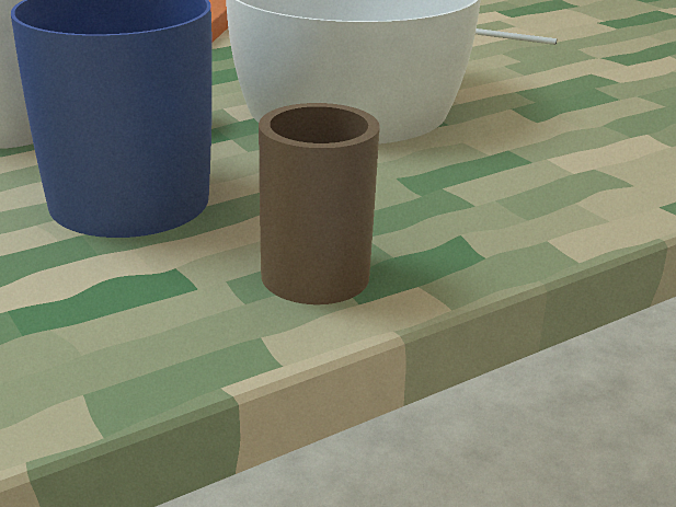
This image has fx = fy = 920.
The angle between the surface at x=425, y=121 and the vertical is 18 degrees.
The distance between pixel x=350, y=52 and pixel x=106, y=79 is 12.4 centimetres.
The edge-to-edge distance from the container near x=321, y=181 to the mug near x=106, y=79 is 4.0 centimetres.
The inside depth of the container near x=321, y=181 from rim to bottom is 5.2 centimetres.
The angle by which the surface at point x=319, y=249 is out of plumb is 1 degree.
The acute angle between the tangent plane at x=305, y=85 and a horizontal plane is 81 degrees.
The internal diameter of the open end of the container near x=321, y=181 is 3.2 centimetres.
